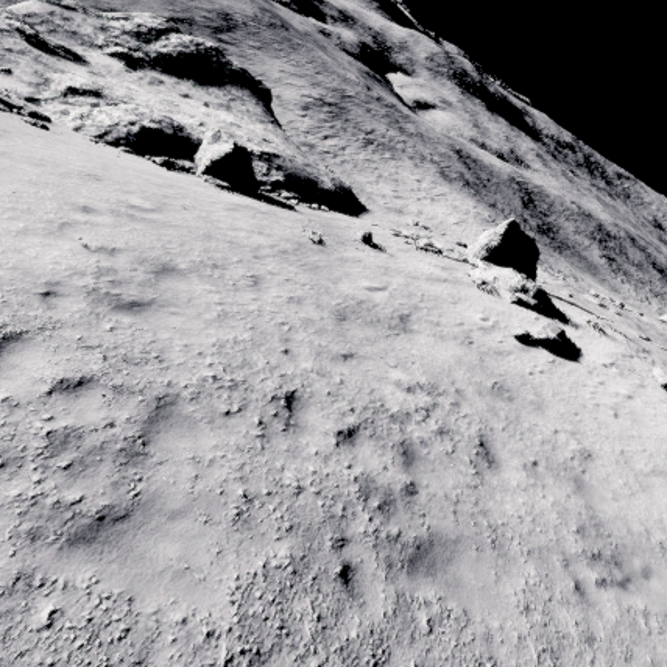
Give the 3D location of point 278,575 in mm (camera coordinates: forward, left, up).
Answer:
(5809, 626, -2632)

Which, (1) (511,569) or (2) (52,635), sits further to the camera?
(1) (511,569)

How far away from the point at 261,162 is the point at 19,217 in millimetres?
18294

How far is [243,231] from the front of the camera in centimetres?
1415

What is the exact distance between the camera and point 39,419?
576cm

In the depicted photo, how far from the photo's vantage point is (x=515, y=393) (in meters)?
12.4

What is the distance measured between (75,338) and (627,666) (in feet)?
28.9

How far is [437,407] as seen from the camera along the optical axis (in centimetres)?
1034

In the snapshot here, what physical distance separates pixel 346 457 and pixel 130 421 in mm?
3225

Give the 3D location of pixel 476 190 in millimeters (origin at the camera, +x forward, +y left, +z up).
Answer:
(70439, -20315, 20684)

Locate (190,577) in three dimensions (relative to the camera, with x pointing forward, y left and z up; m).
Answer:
(5.30, 1.46, -2.44)

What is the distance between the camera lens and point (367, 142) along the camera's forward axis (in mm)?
59197

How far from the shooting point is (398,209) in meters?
40.9

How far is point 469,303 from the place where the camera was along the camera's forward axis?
1638 cm

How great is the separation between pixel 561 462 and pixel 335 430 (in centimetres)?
542

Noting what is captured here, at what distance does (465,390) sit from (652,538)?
166 inches

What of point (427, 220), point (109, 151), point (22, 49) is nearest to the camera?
point (109, 151)

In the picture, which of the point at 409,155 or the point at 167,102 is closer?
the point at 167,102

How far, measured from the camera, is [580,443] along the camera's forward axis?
1181 centimetres

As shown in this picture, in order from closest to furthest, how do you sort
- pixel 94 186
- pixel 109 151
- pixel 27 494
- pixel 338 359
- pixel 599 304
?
pixel 27 494 < pixel 338 359 < pixel 94 186 < pixel 109 151 < pixel 599 304

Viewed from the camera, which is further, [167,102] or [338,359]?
[167,102]

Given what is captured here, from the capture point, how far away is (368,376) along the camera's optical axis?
10.1 m

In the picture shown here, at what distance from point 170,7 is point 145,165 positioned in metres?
56.0
